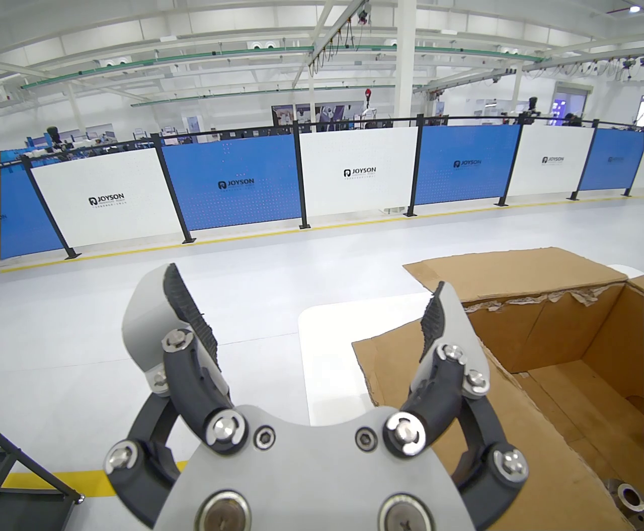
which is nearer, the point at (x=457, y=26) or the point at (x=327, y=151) the point at (x=327, y=151)
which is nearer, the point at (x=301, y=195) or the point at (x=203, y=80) the point at (x=301, y=195)
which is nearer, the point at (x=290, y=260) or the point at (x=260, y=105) the point at (x=290, y=260)
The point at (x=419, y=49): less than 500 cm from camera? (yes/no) no
